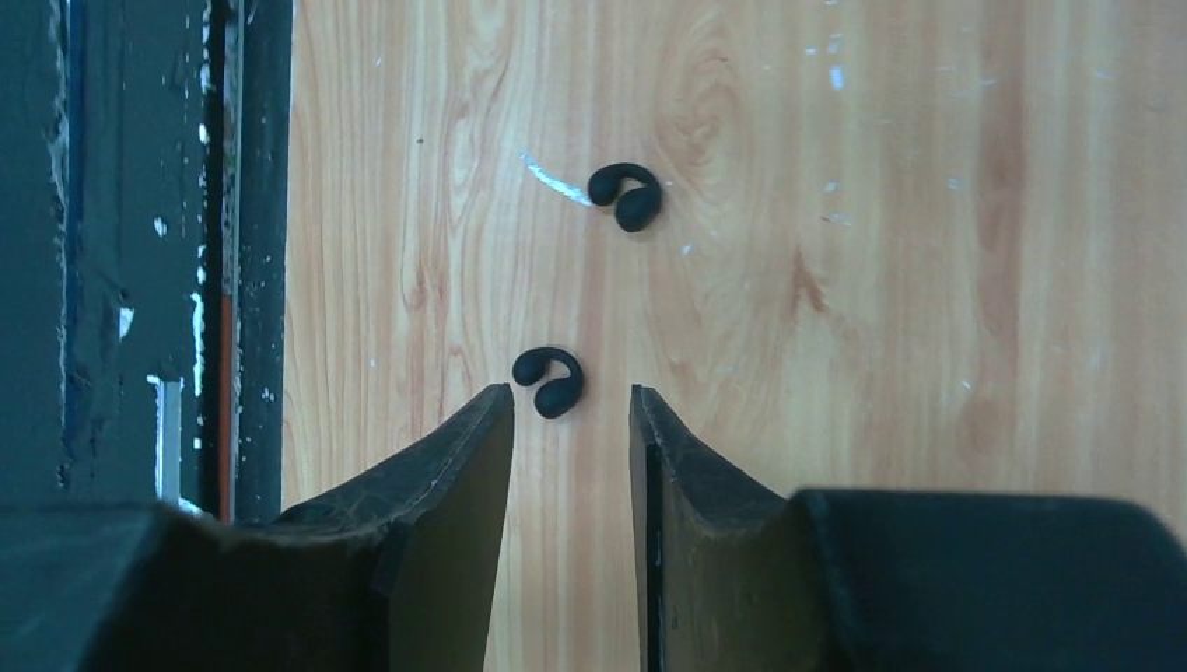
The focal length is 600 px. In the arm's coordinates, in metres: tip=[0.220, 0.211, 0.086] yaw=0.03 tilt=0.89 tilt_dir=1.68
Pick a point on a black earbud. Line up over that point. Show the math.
Black earbud: at (557, 395)
Going straight down, the gripper lands at: (594, 383)
Error right in the picture ≈ -0.012 m
Error up in the picture ≈ -0.004 m
Picture right, in the arm's axes = (cos(yaw), sin(yaw)) = (cos(0.03), sin(0.03)) = (1.000, 0.030)
Picture up, in the arm's axes = (-sin(yaw), cos(yaw)) = (-0.030, 1.000)
Move = error right × picture right + error up × picture up = -0.012 × (1.000, 0.030) + (-0.004) × (-0.030, 1.000) = (-0.012, -0.004) m
Target = tip + move = (0.220, 0.211) + (-0.012, -0.004) = (0.208, 0.207) m
Distance to move = √((-0.012)² + (-0.004)²) = 0.013 m
Lined up already (within 0.02 m)? 0.013 < 0.02, so yes
